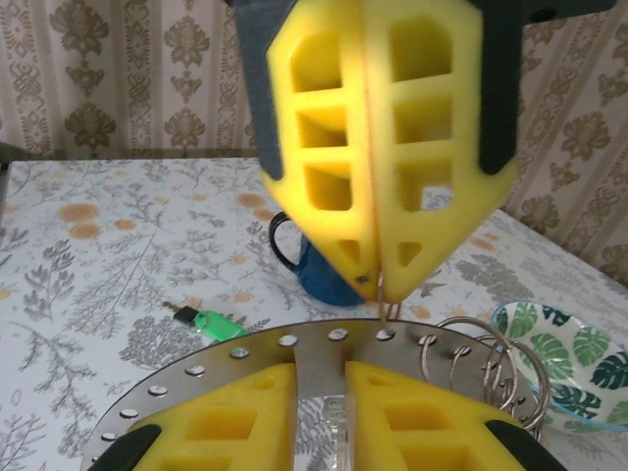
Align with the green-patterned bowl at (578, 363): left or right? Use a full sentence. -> Horizontally, the green-patterned bowl at (578, 363) is offset from the gripper to the right.
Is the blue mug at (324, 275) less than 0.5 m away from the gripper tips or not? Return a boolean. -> True
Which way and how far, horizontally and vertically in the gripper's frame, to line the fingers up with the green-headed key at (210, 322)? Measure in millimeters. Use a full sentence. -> In the gripper's own frame, pointing the fingers straight at the green-headed key at (210, 322) calls for a shift of 88 mm to the left and 129 mm down.
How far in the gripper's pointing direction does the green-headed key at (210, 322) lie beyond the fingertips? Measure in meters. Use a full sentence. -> Projected onto the approach axis, the distance from the fingertips to the green-headed key at (210, 322) comes to 0.189 m.
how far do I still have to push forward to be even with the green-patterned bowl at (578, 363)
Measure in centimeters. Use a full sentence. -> Ignoring sideways offset, the green-patterned bowl at (578, 363) is ahead of the fingertips along the gripper's axis by 18.3 cm.
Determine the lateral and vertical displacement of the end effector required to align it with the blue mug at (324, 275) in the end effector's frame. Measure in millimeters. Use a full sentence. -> The in-plane displacement from the gripper axis to the blue mug at (324, 275) amounts to 8 mm to the right and 111 mm down.
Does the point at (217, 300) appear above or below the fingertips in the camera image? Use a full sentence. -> In the camera image, the point at (217, 300) is above the fingertips.
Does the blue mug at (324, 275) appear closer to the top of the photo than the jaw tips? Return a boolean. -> True.
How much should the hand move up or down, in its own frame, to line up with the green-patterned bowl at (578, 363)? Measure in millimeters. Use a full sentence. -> In the gripper frame, the vertical correction needed to align with the green-patterned bowl at (578, 363) is 172 mm down.
